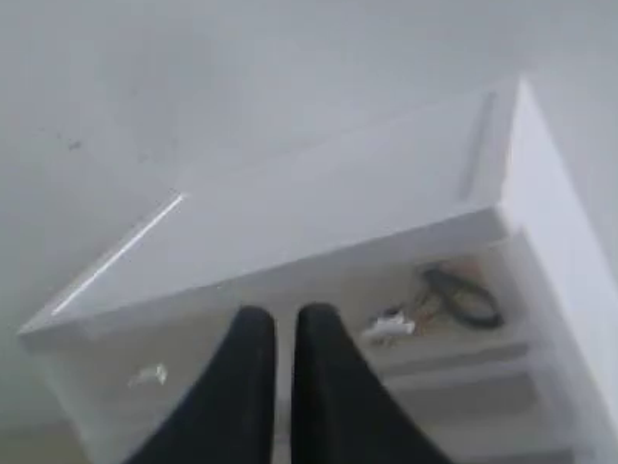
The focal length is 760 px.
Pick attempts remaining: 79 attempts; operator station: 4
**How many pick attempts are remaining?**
79 attempts

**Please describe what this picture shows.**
The blurry picture shows a white piece of furniture with an open compartment holding a black loop-shaped object and a few small pale and brownish items, with two dark gripper fingers in the foreground.

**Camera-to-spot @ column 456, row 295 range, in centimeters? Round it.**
43

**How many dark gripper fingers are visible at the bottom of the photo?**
There are two dark gripper fingers.

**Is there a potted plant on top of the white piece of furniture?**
No, there is not.

